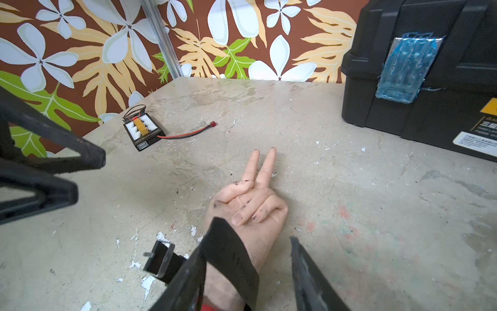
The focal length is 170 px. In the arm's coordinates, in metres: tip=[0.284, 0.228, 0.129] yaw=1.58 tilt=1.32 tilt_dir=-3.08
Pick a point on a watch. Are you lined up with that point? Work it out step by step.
Watch: pixel (231, 253)
Going straight down, the gripper lands at: (269, 306)
Error right in the picture ≈ -0.012 m
Error up in the picture ≈ 0.004 m
Picture right, in the arm's axes = (cos(yaw), sin(yaw)) = (cos(1.58), sin(1.58)) = (-0.009, 1.000)
Picture up, in the arm's axes = (-sin(yaw), cos(yaw)) = (-1.000, -0.009)
Move = error right · picture right + error up · picture up = -0.012 · (-0.009, 1.000) + 0.004 · (-1.000, -0.009) = (-0.004, -0.012) m
Target = tip + move = (0.284, 0.228) + (-0.004, -0.012) = (0.280, 0.216) m
Length of the move = √((-0.004)² + (-0.012)²) = 0.013 m
Lined up (within 0.02 m)? 0.013 < 0.02, so yes
